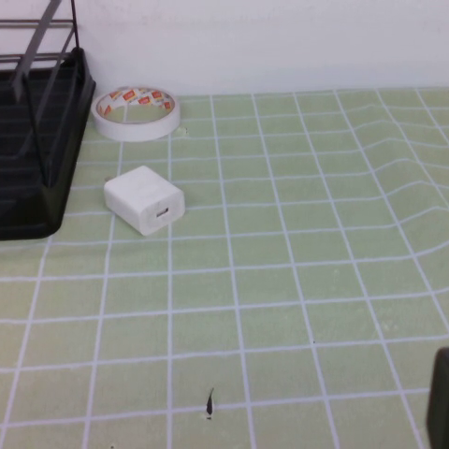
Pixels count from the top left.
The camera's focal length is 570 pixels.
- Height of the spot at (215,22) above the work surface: 2.9 inches
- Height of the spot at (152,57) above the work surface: 1.3 inches
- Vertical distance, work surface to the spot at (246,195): 0.0 inches
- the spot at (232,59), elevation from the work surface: 1.2 inches
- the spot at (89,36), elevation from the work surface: 2.3 inches
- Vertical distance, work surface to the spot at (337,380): 0.0 inches
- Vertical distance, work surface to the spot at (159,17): 3.1 inches
